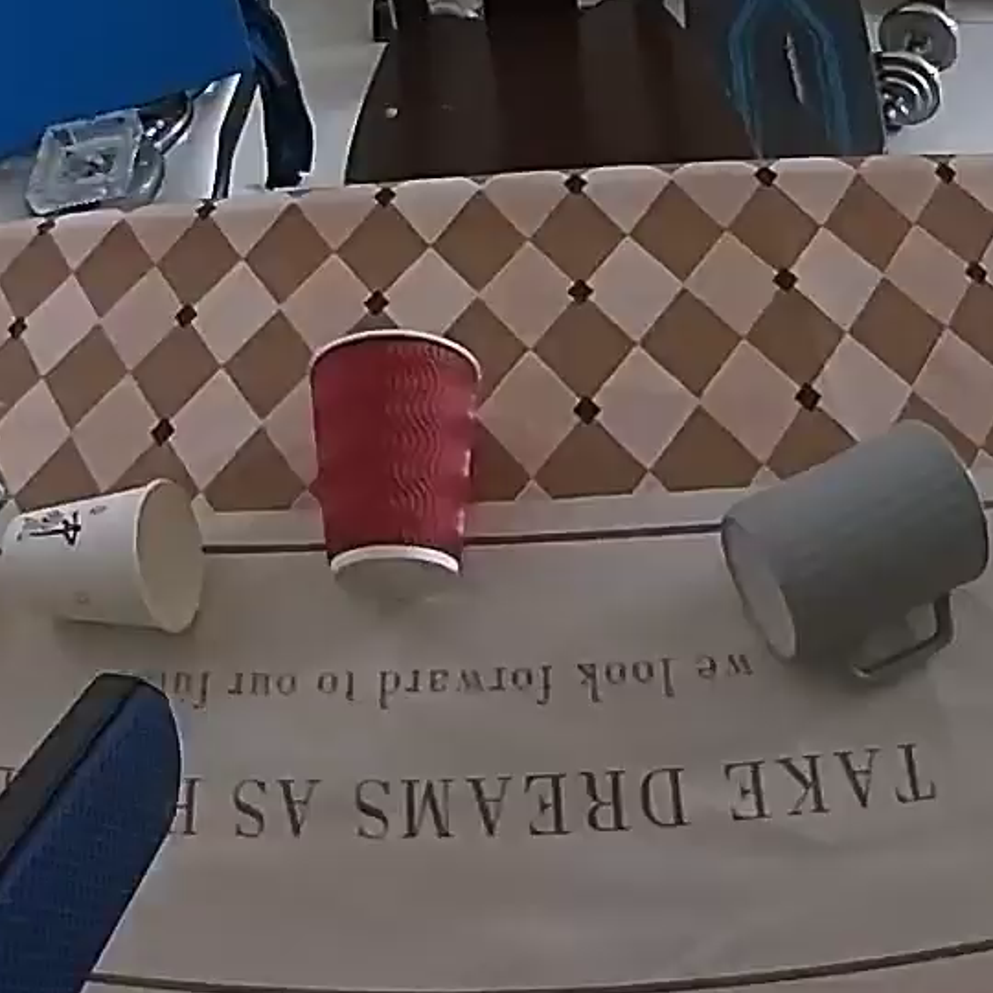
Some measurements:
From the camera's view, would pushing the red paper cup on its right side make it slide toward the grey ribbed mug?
no

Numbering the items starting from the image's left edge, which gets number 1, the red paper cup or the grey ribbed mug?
the red paper cup

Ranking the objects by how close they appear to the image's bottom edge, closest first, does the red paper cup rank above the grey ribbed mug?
no

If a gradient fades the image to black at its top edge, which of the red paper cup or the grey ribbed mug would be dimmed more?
the red paper cup

